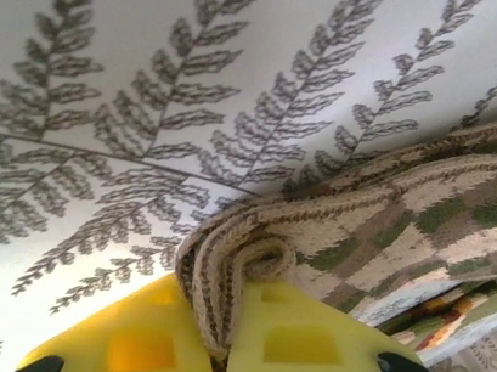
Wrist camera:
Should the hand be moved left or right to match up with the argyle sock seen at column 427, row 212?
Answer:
right
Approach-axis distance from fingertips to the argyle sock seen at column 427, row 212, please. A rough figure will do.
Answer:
1 centimeter
